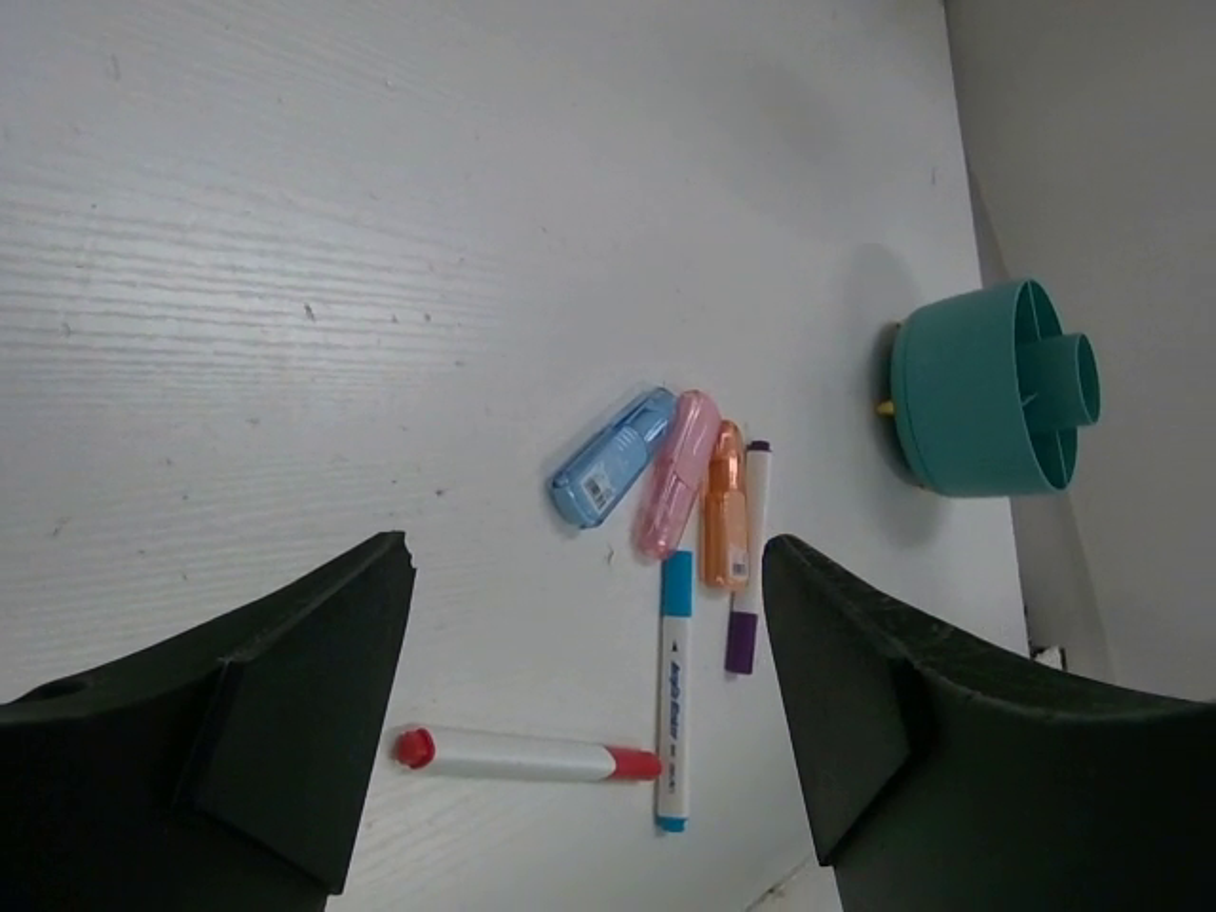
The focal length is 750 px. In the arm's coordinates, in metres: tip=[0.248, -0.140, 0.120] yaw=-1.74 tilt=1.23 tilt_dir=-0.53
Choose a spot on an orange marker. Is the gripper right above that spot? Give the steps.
Orange marker: at (724, 513)
Going straight down, the gripper lands at: (330, 571)
Gap right in the image ~ 0.191 m
Gap up in the image ~ 0.034 m
Image right, in the arm's axes = (cos(yaw), sin(yaw)) = (cos(-1.74), sin(-1.74)) = (-0.168, -0.986)
Image up, in the arm's axes = (-sin(yaw), cos(yaw)) = (0.986, -0.168)
Move = gap right * image right + gap up * image up = 0.191 * (-0.168, -0.986) + 0.034 * (0.986, -0.168) = (0.001, -0.194) m
Goal = tip + move = (0.248, -0.140) + (0.001, -0.194) = (0.249, -0.334) m
Length of the move = sqrt(0.001**2 + (-0.194)**2) = 0.194 m
Lined up (within 0.02 m)? 0.194 >= 0.02, so no
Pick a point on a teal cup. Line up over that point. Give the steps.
Teal cup: at (994, 390)
Going straight down, the gripper lands at: (330, 571)
Gap right in the image ~ 0.378 m
Gap up in the image ~ 0.119 m
Image right, in the arm's axes = (cos(yaw), sin(yaw)) = (cos(-1.74), sin(-1.74)) = (-0.168, -0.986)
Image up, in the arm's axes = (-sin(yaw), cos(yaw)) = (0.986, -0.168)
Move = gap right * image right + gap up * image up = 0.378 * (-0.168, -0.986) + 0.119 * (0.986, -0.168) = (0.054, -0.393) m
Goal = tip + move = (0.248, -0.140) + (0.054, -0.393) = (0.302, -0.533) m
Length of the move = sqrt(0.054**2 + (-0.393)**2) = 0.397 m
Already lined up (within 0.02 m)? 0.397 >= 0.02, so no
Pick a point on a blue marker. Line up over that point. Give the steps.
Blue marker: at (677, 569)
Going straight down, the gripper lands at: (330, 571)
Gap right in the image ~ 0.161 m
Gap up in the image ~ 0.006 m
Image right, in the arm's axes = (cos(yaw), sin(yaw)) = (cos(-1.74), sin(-1.74)) = (-0.168, -0.986)
Image up, in the arm's axes = (-sin(yaw), cos(yaw)) = (0.986, -0.168)
Move = gap right * image right + gap up * image up = 0.161 * (-0.168, -0.986) + 0.006 * (0.986, -0.168) = (-0.021, -0.160) m
Goal = tip + move = (0.248, -0.140) + (-0.021, -0.160) = (0.227, -0.300) m
Length of the move = sqrt((-0.021)**2 + (-0.160)**2) = 0.161 m
Already lined up (within 0.02 m)? 0.161 >= 0.02, so no
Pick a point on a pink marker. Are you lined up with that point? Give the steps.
Pink marker: at (681, 464)
Going straight down, the gripper lands at: (330, 571)
Gap right in the image ~ 0.156 m
Gap up in the image ~ 0.053 m
Image right, in the arm's axes = (cos(yaw), sin(yaw)) = (cos(-1.74), sin(-1.74)) = (-0.168, -0.986)
Image up, in the arm's axes = (-sin(yaw), cos(yaw)) = (0.986, -0.168)
Move = gap right * image right + gap up * image up = 0.156 * (-0.168, -0.986) + 0.053 * (0.986, -0.168) = (0.026, -0.163) m
Goal = tip + move = (0.248, -0.140) + (0.026, -0.163) = (0.274, -0.303) m
Length of the move = sqrt(0.026**2 + (-0.163)**2) = 0.165 m
Lined up (within 0.02 m)? 0.165 >= 0.02, so no
